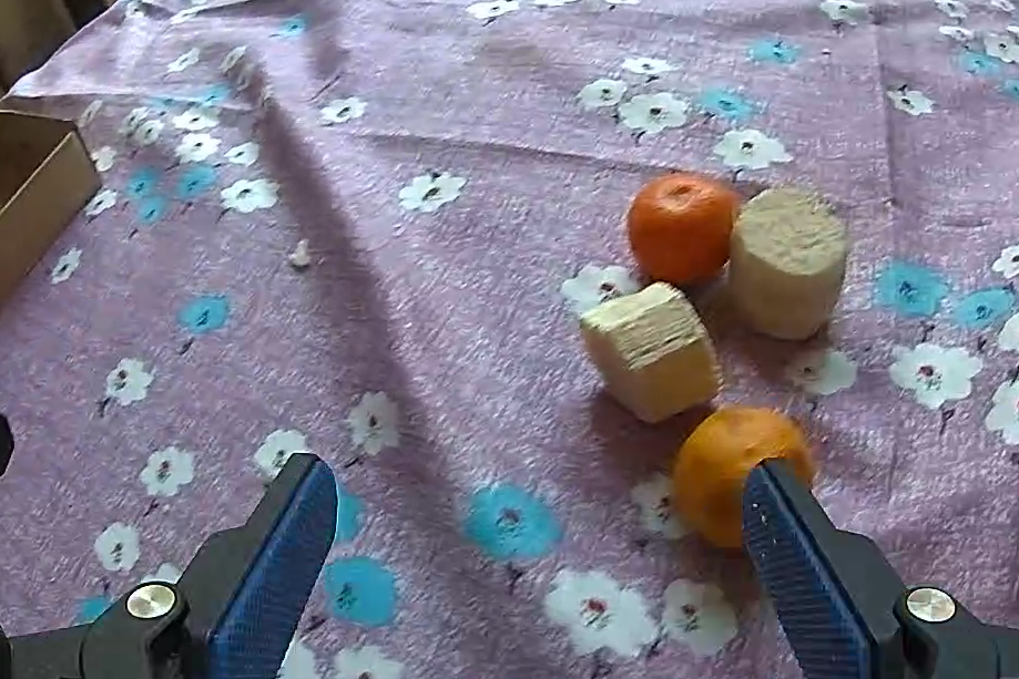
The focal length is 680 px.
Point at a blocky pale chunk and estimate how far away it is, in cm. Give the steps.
Position in the image: (651, 351)
Edges: (629, 295), (675, 415)
Span in pixels = √((675 − 629)² + (415 − 295)²) = 129 px
True span ≈ 3.2 cm
Depth = focal length × true span / span in pixels = 680 × 3.2 / 129 = 16.9 cm
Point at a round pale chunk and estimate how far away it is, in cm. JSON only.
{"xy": [790, 258], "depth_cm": 17.1}
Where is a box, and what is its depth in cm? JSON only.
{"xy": [2, 228], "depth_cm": 23.8}
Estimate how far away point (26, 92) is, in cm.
37.9
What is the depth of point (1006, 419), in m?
0.14
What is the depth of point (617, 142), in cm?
25.3
